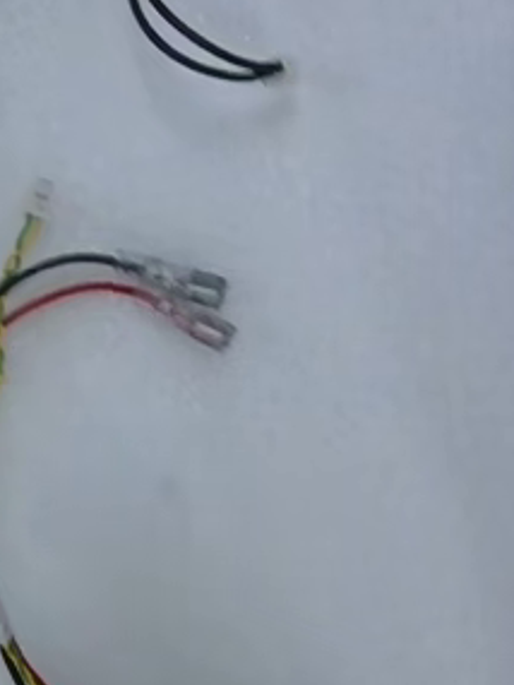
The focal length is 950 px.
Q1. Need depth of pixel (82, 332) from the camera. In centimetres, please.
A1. 19.8 cm

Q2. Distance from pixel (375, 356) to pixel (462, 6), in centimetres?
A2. 6.9 cm

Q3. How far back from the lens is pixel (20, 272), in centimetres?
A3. 19.6 cm

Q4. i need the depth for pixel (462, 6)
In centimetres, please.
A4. 19.1 cm

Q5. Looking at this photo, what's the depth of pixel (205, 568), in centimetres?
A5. 20.7 cm

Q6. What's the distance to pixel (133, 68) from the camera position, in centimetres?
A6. 19.0 cm

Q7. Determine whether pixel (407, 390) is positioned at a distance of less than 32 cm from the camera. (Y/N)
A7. Y

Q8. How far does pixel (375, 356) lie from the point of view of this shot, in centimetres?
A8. 20.1 cm

